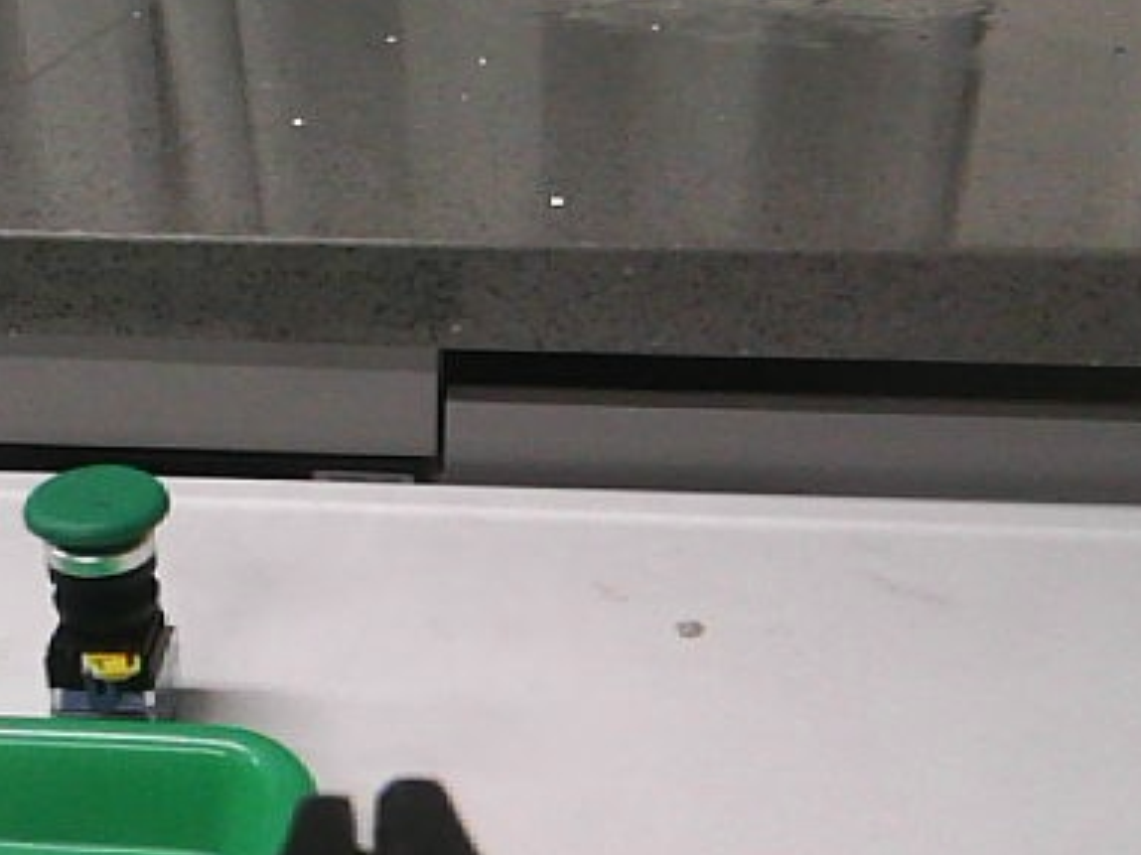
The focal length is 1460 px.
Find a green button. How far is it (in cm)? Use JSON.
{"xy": [105, 504], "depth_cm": 38.6}
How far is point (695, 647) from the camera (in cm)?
45.6
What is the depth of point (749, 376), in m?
0.537
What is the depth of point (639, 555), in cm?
50.6
